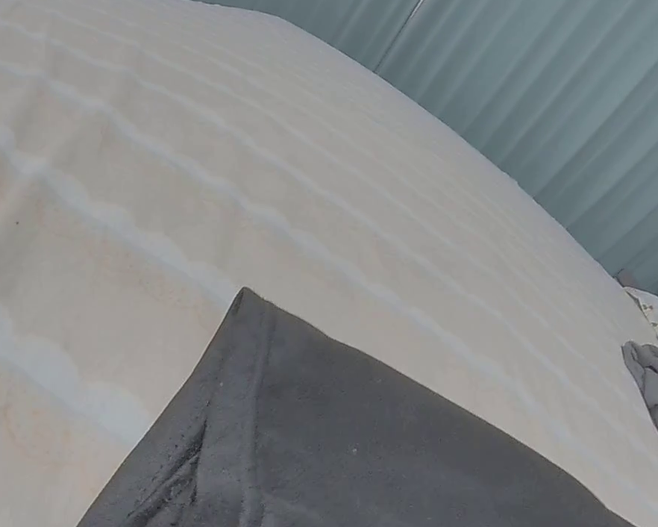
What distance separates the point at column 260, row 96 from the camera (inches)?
Its depth is about 15.6 inches.
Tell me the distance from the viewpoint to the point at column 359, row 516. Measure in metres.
Its depth is about 0.109 metres.
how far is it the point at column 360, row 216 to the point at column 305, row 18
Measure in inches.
About 57.5 inches, straight-line.
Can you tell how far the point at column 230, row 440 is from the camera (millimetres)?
107 millimetres, roughly.
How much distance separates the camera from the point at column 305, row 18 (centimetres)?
The camera is 143.1 centimetres from the point at column 305, row 18.
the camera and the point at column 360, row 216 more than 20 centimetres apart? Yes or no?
yes
